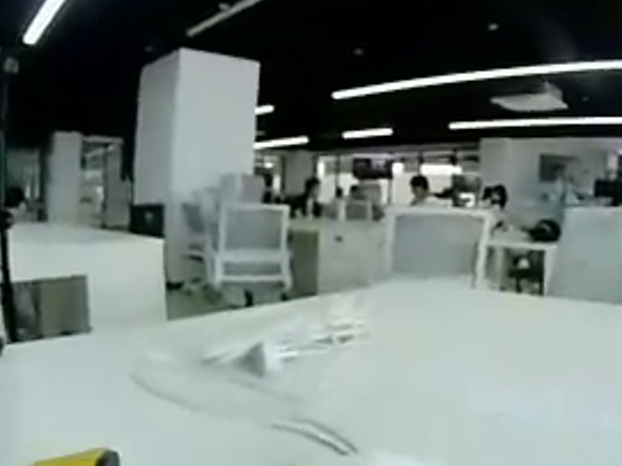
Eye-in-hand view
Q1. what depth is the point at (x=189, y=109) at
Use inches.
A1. 186.2 in.

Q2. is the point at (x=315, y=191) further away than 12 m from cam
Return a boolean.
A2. False

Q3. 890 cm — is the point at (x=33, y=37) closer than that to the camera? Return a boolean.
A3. True

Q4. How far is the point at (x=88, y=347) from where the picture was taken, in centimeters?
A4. 59.4 cm.

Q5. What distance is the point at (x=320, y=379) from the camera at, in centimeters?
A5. 49.6 cm.

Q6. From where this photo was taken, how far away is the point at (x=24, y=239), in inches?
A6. 80.1 in.

